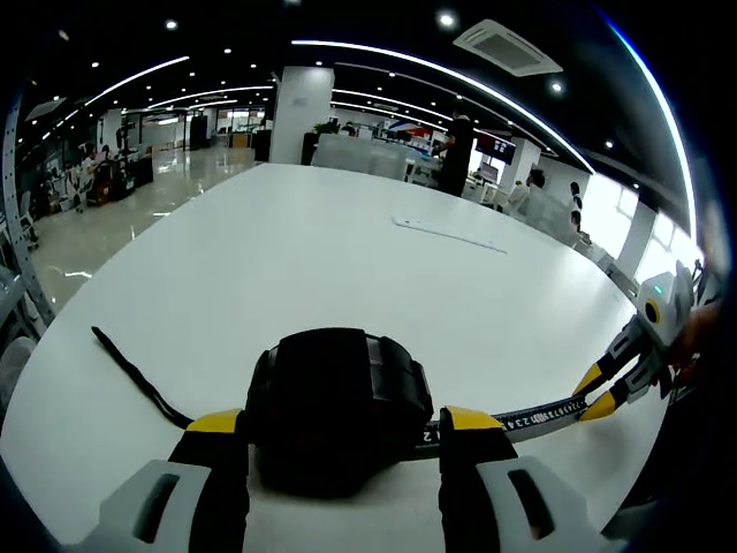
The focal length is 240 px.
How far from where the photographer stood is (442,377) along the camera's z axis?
185mm

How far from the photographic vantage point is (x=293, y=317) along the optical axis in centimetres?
21.2

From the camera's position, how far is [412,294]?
0.886 ft

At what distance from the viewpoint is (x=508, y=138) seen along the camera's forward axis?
4752 mm

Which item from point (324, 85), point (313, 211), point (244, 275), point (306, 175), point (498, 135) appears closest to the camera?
point (244, 275)

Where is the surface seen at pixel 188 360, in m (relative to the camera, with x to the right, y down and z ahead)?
(-0.131, 0.053, 0.152)

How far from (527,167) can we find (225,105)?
8.03m

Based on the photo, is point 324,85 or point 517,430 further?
point 324,85

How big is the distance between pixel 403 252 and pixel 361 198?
0.843 feet

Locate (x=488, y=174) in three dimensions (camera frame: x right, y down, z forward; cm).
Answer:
(291.3, -259.5, 435.6)

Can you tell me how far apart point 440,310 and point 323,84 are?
5655mm

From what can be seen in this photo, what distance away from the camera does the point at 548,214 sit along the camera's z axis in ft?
4.51

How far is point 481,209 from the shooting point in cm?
79.2

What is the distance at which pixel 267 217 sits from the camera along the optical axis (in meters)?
0.38

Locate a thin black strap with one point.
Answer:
[130, 371]

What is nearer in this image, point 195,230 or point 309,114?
point 195,230

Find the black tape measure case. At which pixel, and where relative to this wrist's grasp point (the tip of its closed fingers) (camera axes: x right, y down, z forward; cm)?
(336, 406), offset (-1.0, -2.2, -4.4)

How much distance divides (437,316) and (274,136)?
5.38 m

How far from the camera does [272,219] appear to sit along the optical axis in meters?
0.37
